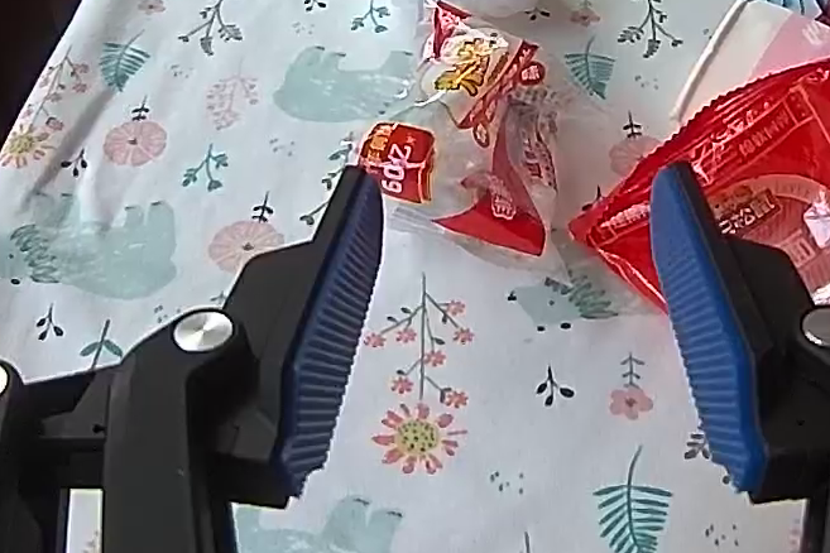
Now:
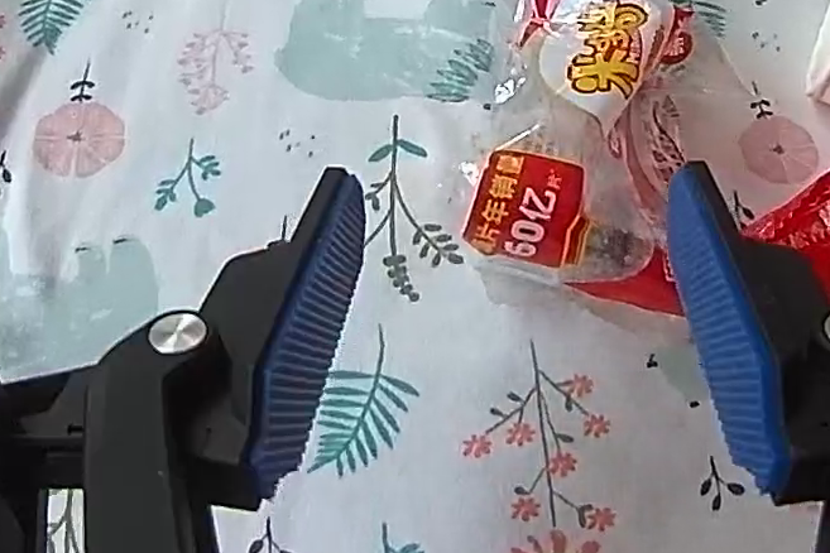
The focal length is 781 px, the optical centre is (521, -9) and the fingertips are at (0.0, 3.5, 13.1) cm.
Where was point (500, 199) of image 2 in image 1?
[376, 150]
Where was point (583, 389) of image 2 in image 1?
[457, 309]
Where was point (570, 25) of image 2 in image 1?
[446, 57]
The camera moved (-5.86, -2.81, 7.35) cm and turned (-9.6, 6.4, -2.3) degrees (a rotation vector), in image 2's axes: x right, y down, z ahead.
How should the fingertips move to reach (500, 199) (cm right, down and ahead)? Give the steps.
In image 1: (376, 150)
Lens distortion: small
With the camera's turn undone = (376, 150) rotated by (9.6, -6.4, 2.3) degrees = (283, 12)
Disparity in x = 283 - 500 = -217 px
Pixels from centre = 283 - 521 = -238 px
Depth = (focal length × move right - pixels from centre × move ahead) / disparity = (781 × (-5.86) - (-238) × 7.35) / (-217) = (-4576.66 - (-1749.3)) / (-217) = -2827.36 / (-217) = 13.0 cm
Right of the camera = (x - centre x) × depth / focal length = (500 - 521) × 13.0 / 781 = -0.3 cm
Down from the camera = (y - centre y) × depth / focal length = (199 - (-9)) × 13.0 / 781 = 3.5 cm
Offset = (right, down, depth) - fingertips = (-0.3, 3.5, 13.0) - (0.0, 3.5, 13.1) = (-0.3, 0.0, -0.1) cm
Between the fingers? yes
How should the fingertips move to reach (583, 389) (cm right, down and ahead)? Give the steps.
In image 1: (457, 309)
Lens distortion: large, but it has little effect on this depth
With the camera's turn undone = (457, 309) rotated by (9.6, -6.4, 2.3) degrees = (364, 164)
Disparity in y = 164 - 389 = -225 px
Pixels from centre = 164 - (-9) = 173 px
Depth = (focal length × move down - pixels from centre × move ahead) / disparity = (781 × (-2.81) - 173 × 7.35) / (-225) = (-2194.61 - 1271.55) / (-225) = -3466.16 / (-225) = 15.4 cm
Right of the camera ≈ 1.3 cm
Down from the camera ≈ 8.7 cm
Offset = (right, down, depth) - fingertips = (1.3, 8.7, 15.4) - (0.0, 3.5, 13.1) = (1.3, 5.2, 2.3) cm
Between the fingers? no
